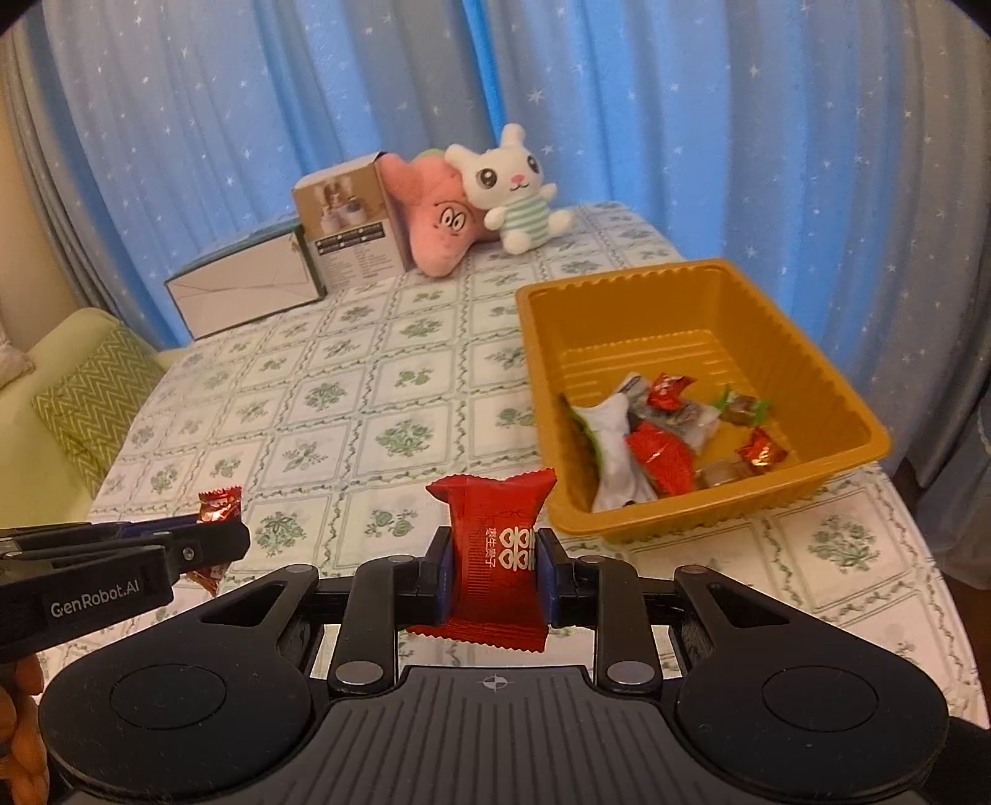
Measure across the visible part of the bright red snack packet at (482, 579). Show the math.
Real size ≈ 5.0 cm
Endpoints: (476, 642), (493, 479)
Apparent size = √((493 − 476)² + (642 − 479)²) = 164 px
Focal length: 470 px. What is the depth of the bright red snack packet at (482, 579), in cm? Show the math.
Depth = focal length × real size / apparent size = 470 × 5.0 / 164 = 14.3 cm
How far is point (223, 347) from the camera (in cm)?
63.8
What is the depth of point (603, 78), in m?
0.629
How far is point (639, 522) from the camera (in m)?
0.217
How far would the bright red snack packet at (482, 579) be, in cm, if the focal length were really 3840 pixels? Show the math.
Depth = focal length × real size / apparent size = 3840 × 5.0 / 164 = 117.1 cm
